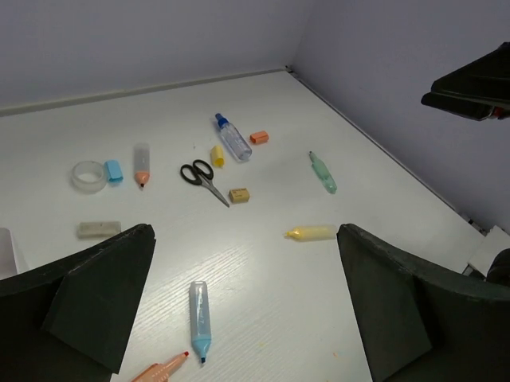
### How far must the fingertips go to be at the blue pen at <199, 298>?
around 30.0 centimeters

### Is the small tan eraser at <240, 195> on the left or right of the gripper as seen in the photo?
left

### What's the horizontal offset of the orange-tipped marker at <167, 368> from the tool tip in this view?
left 9.7 centimeters

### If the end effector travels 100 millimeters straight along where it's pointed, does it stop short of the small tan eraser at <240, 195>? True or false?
true

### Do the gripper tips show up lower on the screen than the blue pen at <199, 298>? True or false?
false

